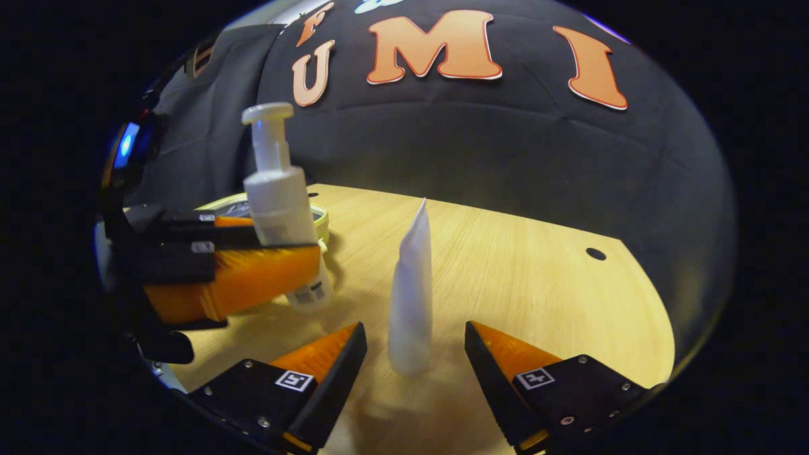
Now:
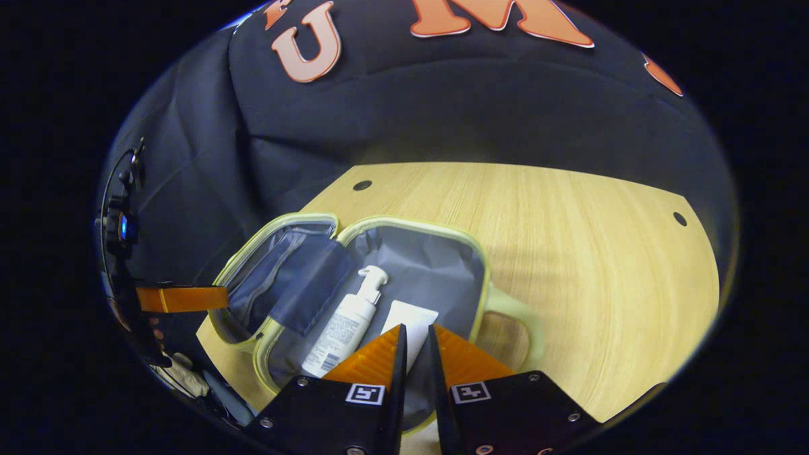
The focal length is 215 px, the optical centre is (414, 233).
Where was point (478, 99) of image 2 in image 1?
[400, 136]
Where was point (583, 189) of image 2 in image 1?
[480, 216]
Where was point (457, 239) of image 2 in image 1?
[317, 214]
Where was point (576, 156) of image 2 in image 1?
[480, 187]
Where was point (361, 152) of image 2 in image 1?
[323, 173]
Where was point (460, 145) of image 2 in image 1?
[385, 174]
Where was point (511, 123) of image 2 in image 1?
[423, 157]
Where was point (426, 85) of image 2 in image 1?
[369, 123]
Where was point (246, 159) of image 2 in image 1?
[246, 155]
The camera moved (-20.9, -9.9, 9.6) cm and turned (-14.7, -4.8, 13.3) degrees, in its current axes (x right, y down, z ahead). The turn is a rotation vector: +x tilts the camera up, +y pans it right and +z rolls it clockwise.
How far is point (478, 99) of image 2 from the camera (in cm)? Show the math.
In image 1: (400, 136)
Lens distortion: too large to triangulate
Depth by eye ~ 34.4 cm
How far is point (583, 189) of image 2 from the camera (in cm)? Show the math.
In image 1: (480, 216)
Lens distortion: too large to triangulate
Depth by eye ~ 36.5 cm
